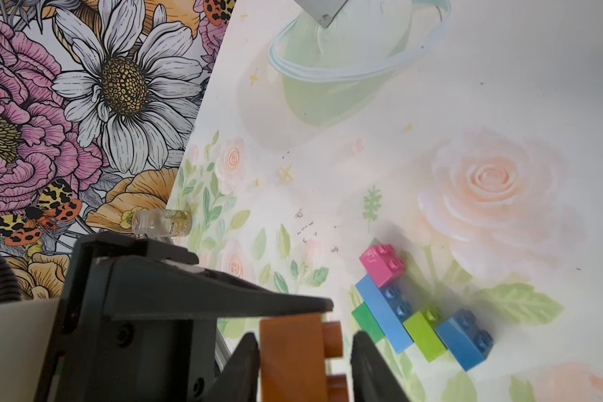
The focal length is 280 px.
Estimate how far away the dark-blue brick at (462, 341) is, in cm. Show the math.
True size ≈ 3.1 cm
Edges: (450, 351), (480, 328)
Apparent size = √((480 - 450)² + (351 - 328)²) = 38 px
Depth = focal length · true size / apparent size = 280 · 3.1 / 38 = 22.8 cm
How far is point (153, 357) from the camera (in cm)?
12.0
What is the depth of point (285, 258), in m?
0.392
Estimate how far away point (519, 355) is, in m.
0.220
